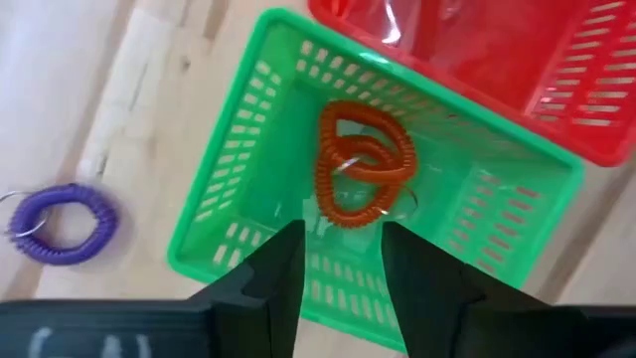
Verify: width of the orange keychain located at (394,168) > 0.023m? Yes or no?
Yes
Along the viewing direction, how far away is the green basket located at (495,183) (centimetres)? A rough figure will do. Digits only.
18
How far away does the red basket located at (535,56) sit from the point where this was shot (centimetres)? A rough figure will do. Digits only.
18
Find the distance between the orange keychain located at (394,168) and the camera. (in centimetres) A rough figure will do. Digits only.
17
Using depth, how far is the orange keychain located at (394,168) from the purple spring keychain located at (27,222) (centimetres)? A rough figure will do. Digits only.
20
